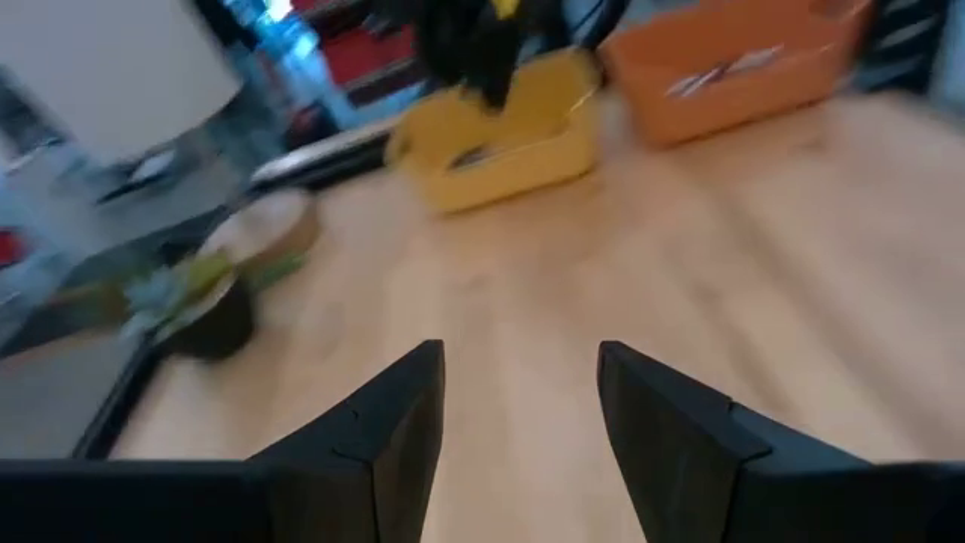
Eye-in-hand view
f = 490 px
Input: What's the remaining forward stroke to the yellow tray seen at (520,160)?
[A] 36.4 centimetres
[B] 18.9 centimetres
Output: [A]
